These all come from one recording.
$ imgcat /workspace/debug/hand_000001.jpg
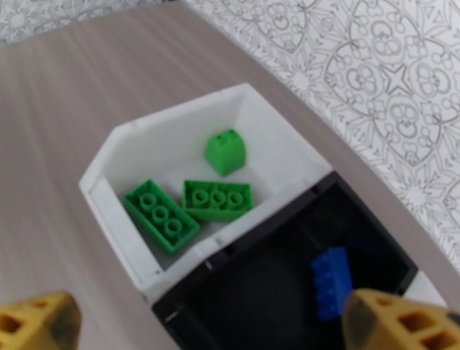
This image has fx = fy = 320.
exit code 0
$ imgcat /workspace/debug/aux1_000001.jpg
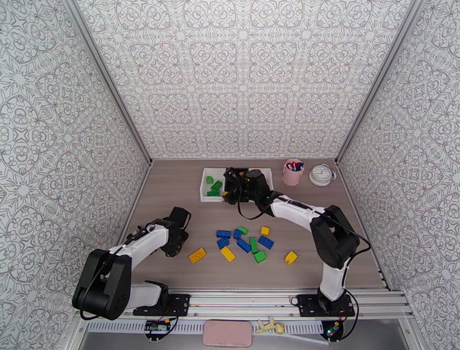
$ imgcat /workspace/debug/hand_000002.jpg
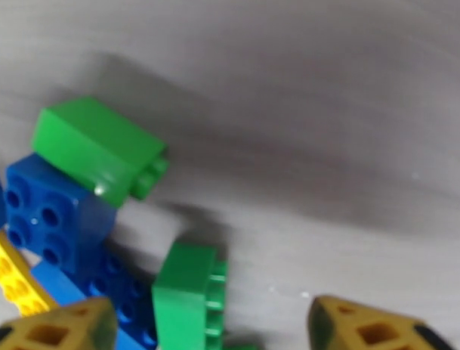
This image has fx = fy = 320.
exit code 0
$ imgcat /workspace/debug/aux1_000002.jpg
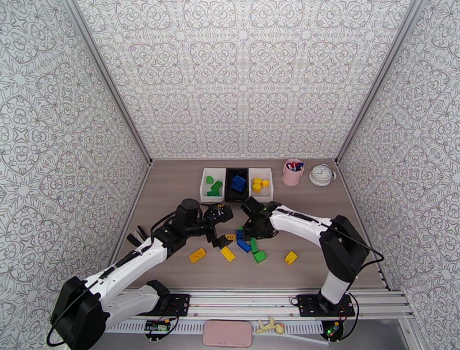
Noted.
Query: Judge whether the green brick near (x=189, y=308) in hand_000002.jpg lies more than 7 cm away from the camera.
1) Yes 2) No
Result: 1) Yes
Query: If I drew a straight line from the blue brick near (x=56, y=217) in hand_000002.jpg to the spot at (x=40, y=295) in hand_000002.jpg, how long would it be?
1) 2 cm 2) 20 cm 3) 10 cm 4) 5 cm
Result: 3) 10 cm
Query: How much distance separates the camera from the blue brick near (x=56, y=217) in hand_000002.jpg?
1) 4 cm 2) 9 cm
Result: 2) 9 cm
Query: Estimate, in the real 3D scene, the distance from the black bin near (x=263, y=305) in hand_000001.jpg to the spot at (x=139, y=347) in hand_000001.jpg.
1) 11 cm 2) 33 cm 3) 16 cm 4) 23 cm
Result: 1) 11 cm
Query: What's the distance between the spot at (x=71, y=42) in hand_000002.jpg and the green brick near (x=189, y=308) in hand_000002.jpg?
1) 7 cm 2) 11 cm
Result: 2) 11 cm
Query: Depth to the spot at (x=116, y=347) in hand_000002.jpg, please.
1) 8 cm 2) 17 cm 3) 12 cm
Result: 3) 12 cm
